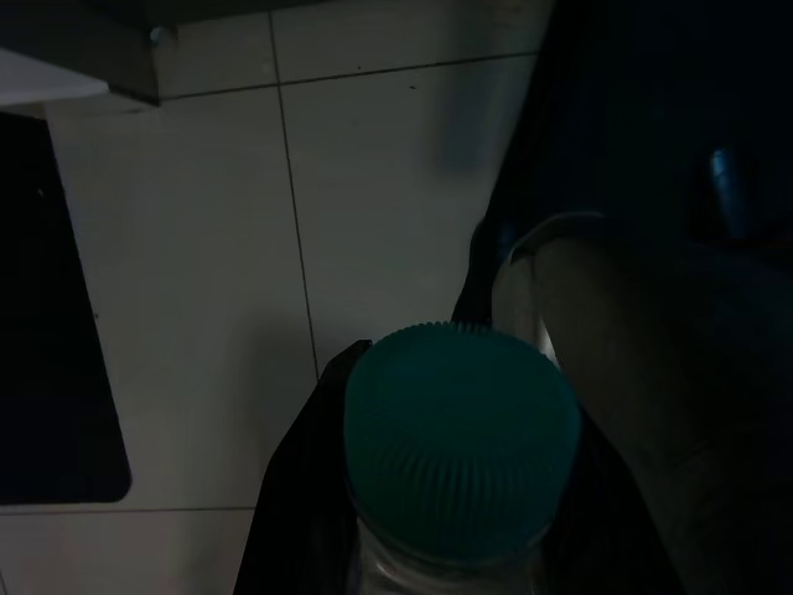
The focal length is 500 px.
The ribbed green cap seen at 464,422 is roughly 3.0 cm across.
